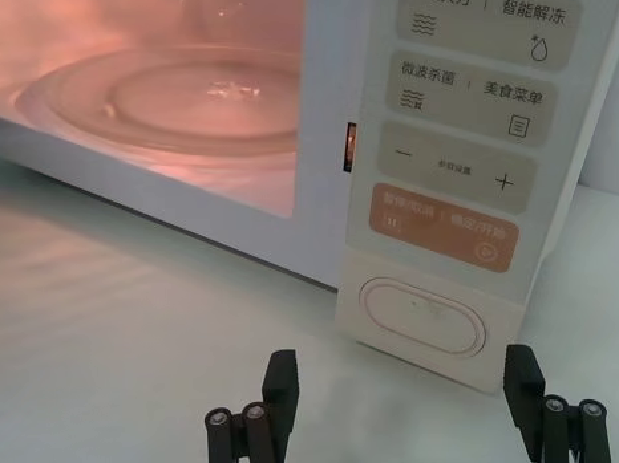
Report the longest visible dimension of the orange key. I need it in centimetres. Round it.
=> 6 cm
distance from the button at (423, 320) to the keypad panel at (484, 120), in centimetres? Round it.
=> 9 cm
